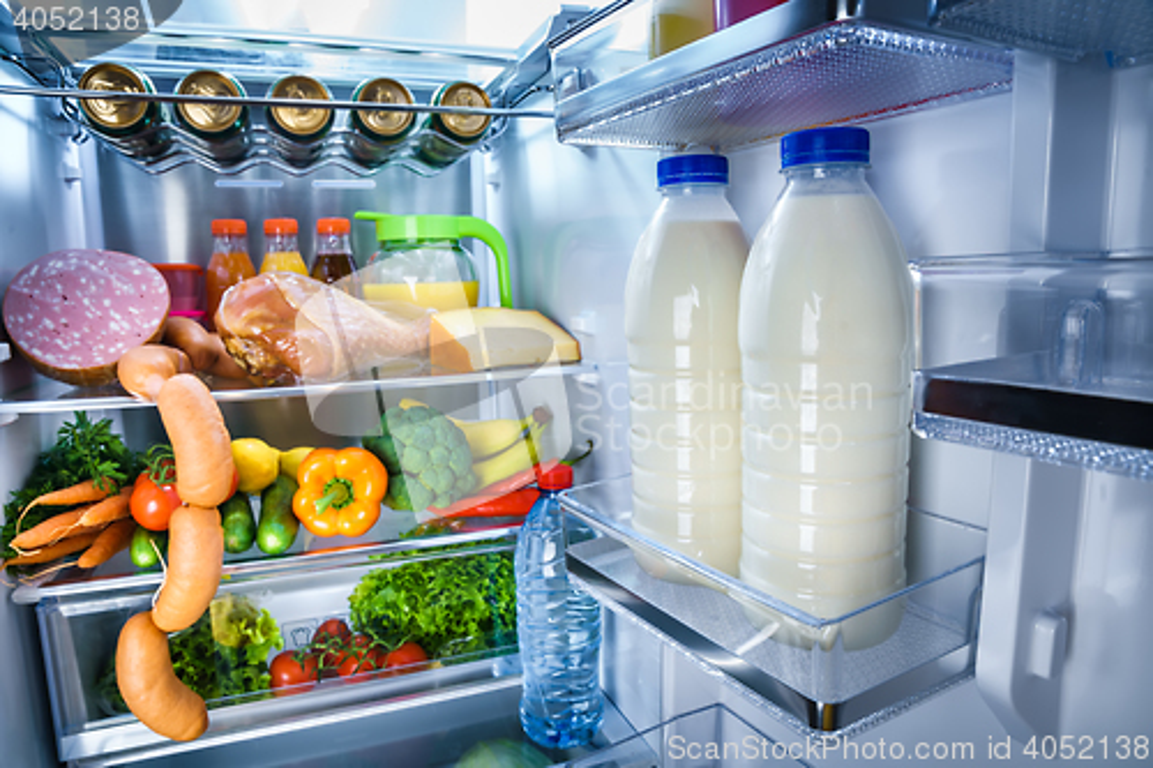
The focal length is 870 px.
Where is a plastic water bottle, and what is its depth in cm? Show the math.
Pixel: (554, 628)
Endpoints: (543, 476), (563, 748)
Apparent size = √((563 − 543)² + (748 − 476)²) = 273 px
Actual size ≈ 24.1 cm
Depth = focal length × actual size ÷ apparent size = 870 × 24.1 ÷ 273 = 76.8 cm
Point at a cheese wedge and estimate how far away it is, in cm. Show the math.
Pixel: (496, 340)
Endpoints: (430, 337), (579, 344)
Apparent size = √((579 − 430)² + (344 − 337)²) = 149 px
Actual size ≈ 13.2 cm
Depth = focal length × actual size ÷ apparent size = 870 × 13.2 ÷ 149 = 77.1 cm
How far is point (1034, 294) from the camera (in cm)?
34.9
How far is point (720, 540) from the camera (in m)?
0.476
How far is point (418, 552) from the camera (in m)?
0.753
